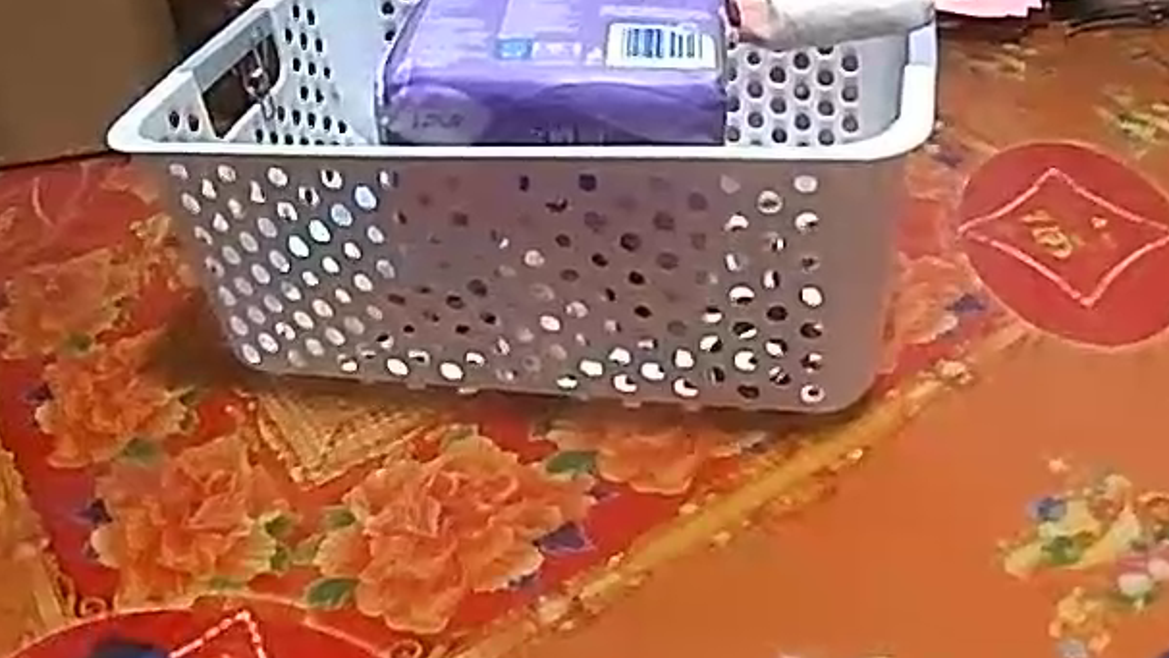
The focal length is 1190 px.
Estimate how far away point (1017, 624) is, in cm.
35.0
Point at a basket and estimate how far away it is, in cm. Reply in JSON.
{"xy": [726, 278], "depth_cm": 38.6}
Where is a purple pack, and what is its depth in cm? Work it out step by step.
Position in the image: (489, 60)
Edge pixels: (388, 60), (728, 60)
Span in the image = 728 - 388 = 340 px
Physical span ≈ 11.5 cm
Depth = focal length · physical span / span in the image = 1190 · 11.5 / 340 = 40.2 cm
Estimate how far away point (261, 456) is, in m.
0.444
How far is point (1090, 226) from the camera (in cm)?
52.5
